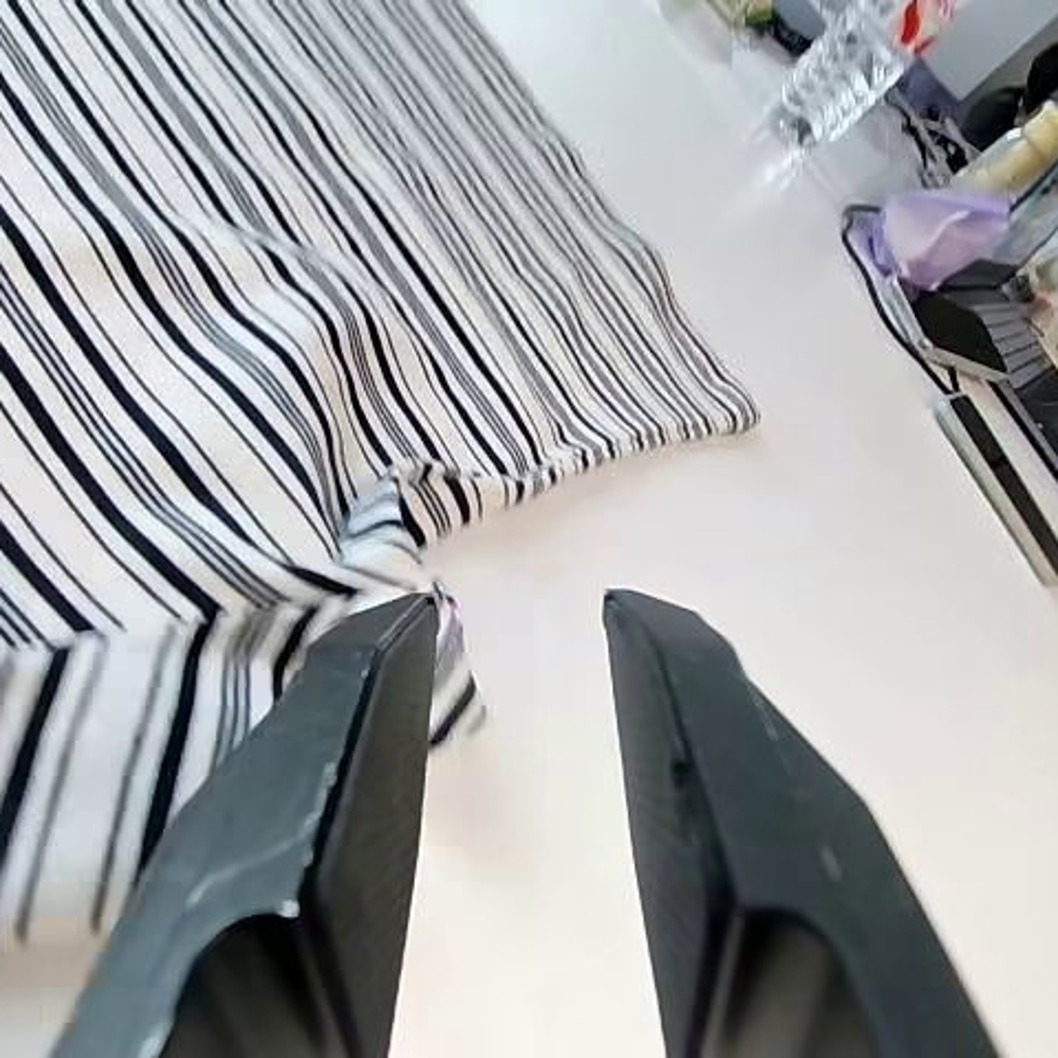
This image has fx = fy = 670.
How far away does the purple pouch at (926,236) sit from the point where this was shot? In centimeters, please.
55.9 centimeters from the camera.

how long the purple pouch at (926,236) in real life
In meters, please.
Estimated 0.106 meters.

